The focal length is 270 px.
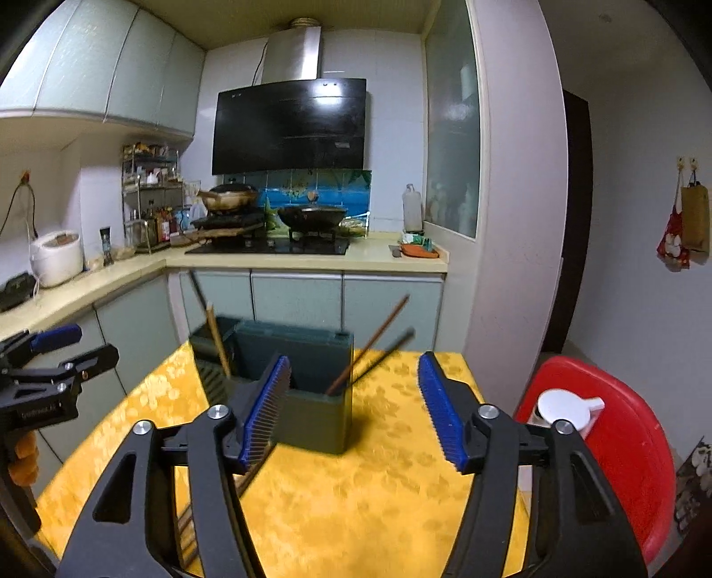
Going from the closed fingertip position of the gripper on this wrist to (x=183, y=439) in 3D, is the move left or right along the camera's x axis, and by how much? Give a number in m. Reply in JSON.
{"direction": "left", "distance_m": 0.055}

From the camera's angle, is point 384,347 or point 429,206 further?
point 429,206

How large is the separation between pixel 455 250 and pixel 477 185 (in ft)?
0.859

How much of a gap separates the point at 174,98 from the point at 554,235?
191.5 cm

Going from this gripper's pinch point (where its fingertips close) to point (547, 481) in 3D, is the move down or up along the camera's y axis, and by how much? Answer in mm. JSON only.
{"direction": "down", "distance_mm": 19}

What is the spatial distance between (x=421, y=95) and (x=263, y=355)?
158.5 cm

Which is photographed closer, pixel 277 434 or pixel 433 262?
pixel 277 434

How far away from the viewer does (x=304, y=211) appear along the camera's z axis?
1.063m

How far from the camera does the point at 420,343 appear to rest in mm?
1100

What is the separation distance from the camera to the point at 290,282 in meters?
1.025

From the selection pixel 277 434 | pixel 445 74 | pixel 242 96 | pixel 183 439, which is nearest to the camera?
pixel 183 439

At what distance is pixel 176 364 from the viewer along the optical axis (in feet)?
1.612

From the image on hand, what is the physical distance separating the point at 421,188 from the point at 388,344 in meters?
0.886

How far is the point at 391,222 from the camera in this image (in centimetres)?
149.5

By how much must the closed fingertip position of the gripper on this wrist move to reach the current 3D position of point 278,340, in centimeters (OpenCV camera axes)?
(-9.4, 2.4, 19.6)

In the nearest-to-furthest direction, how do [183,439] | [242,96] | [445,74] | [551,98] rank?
[183,439]
[551,98]
[445,74]
[242,96]

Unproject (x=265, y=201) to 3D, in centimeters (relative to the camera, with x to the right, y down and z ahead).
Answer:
(-50.9, -52.2, 146.4)

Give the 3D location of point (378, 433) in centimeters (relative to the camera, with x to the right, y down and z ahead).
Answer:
(3.6, 21.3, 37.1)

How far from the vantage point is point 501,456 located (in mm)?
56

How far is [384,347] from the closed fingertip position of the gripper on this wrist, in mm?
1005

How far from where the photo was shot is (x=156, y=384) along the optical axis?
0.420m

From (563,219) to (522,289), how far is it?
27.0cm

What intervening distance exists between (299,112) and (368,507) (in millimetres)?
1534

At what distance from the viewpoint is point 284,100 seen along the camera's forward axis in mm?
1153

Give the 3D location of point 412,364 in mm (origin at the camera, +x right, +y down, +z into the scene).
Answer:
(122, 153, 551)

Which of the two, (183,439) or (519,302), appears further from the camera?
(519,302)

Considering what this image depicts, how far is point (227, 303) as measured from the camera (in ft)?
3.485
